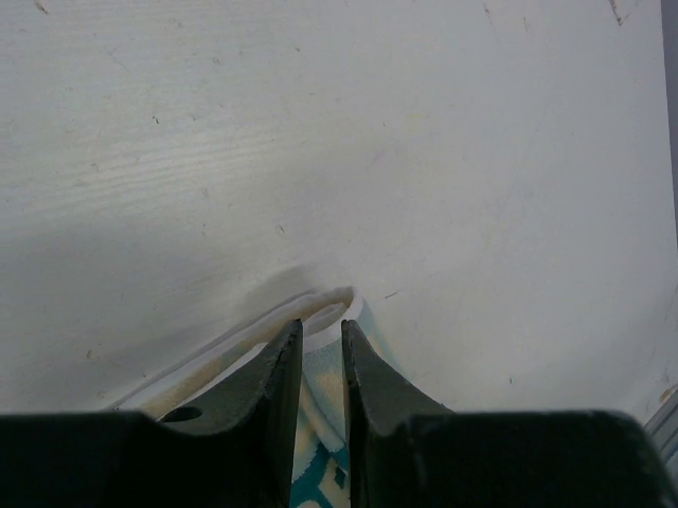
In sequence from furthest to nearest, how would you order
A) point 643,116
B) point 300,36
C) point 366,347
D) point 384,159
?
point 643,116 > point 384,159 > point 300,36 > point 366,347

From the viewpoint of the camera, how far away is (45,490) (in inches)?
1.17

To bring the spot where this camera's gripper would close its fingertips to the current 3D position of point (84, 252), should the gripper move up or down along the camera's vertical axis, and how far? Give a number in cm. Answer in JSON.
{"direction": "up", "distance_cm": 2.6}

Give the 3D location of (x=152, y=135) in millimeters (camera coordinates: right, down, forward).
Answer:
(-85, -53, 179)

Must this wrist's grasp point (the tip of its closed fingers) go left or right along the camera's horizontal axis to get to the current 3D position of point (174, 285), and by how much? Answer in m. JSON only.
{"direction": "left", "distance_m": 0.070}

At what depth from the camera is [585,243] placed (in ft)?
1.19

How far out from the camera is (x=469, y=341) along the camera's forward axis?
293 mm

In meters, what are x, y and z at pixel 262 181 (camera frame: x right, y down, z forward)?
(-0.042, -0.038, 0.206)

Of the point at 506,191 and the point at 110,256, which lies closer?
the point at 110,256

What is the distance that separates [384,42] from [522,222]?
0.17 metres

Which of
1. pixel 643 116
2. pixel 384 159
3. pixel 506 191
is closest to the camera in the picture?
pixel 384 159

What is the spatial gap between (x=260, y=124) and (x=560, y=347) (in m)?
0.31

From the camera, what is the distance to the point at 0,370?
15.7 cm

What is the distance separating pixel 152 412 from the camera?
18.6cm

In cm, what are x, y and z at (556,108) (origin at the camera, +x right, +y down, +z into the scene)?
(16.9, -12.0, 32.8)

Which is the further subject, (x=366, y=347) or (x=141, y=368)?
(x=141, y=368)

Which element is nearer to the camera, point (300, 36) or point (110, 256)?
point (110, 256)

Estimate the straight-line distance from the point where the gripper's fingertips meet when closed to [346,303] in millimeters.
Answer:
89

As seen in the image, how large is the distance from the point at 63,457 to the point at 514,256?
319mm

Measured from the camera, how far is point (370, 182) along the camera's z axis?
0.24m

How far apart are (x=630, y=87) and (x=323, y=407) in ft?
1.33

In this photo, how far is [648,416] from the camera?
0.46m

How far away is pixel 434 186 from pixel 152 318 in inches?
7.14

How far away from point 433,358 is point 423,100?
0.549 ft

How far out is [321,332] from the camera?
0.20m

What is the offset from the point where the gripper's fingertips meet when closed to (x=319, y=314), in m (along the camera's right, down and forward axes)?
(-0.006, 0.006, 0.074)

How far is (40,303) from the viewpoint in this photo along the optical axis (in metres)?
0.16
